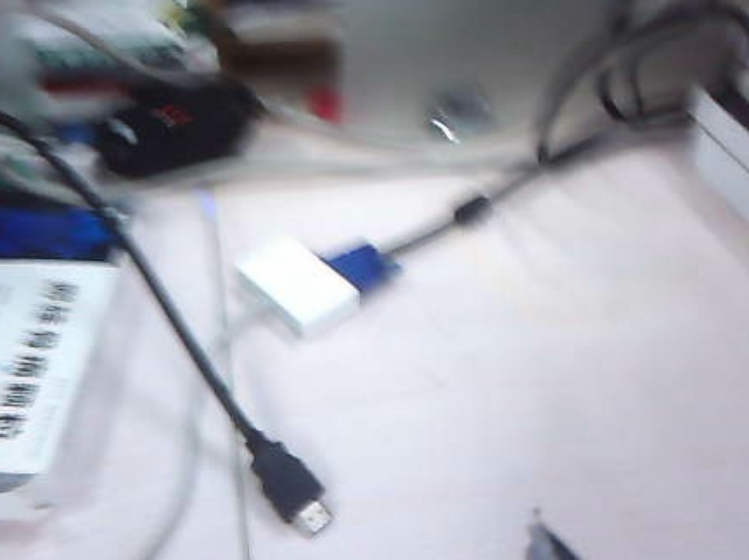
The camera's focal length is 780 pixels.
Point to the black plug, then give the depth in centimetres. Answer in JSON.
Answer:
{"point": [294, 484], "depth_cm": 32.6}
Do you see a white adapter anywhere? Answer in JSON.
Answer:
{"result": true}
